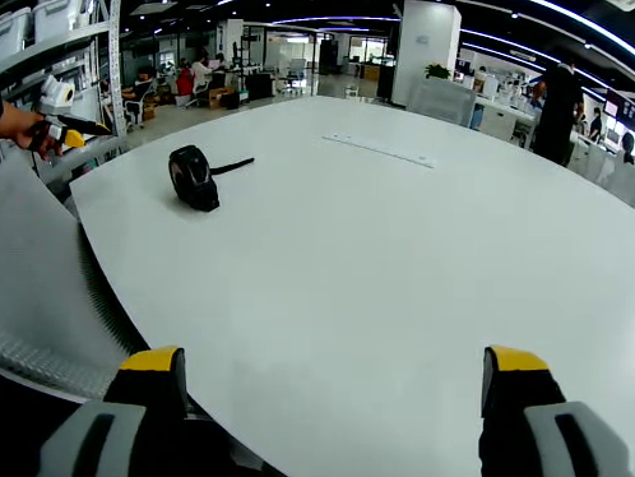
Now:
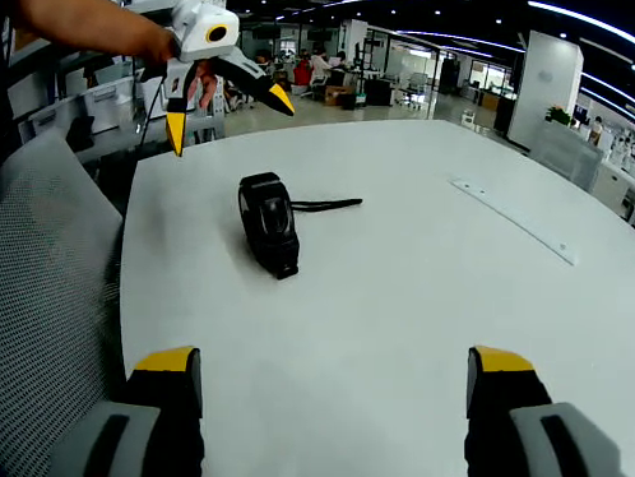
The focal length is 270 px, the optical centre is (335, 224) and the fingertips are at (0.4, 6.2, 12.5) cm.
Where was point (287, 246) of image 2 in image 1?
[210, 188]
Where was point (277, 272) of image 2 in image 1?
[206, 208]
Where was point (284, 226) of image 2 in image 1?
[205, 177]
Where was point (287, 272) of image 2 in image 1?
[213, 205]
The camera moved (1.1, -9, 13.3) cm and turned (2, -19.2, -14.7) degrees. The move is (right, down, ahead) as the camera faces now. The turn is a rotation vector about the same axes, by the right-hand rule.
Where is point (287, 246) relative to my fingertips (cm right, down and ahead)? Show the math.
Same point in image 1: (210, 188)
Lens distortion: too large to triangulate
Depth by eye ~ 26.5 cm
Right of the camera = (x - centre x) * depth / focal length = (287 - 335) * 26.5 / 270 = -4.7 cm
Down from the camera = (y - centre y) * depth / focal length = (246 - 224) * 26.5 / 270 = 2.2 cm
From the fingertips = (right, down, depth) - fingertips = (-4.7, 2.2, 26.5) - (0.4, 6.2, 12.5) = (-5.1, -4.0, 14.0) cm
Would the fingertips close on that exact spot? no
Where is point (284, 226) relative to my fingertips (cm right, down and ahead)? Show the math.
Same point in image 1: (205, 177)
Lens distortion: too large to triangulate
Depth by eye ~ 25.9 cm
Right of the camera = (x - centre x) * depth / focal length = (284 - 335) * 25.9 / 270 = -4.9 cm
Down from the camera = (y - centre y) * depth / focal length = (226 - 224) * 25.9 / 270 = 0.2 cm
From the fingertips = (right, down, depth) - fingertips = (-4.9, 0.2, 25.9) - (0.4, 6.2, 12.5) = (-5.3, -6.0, 13.4) cm
Would the fingertips close on that exact spot? no
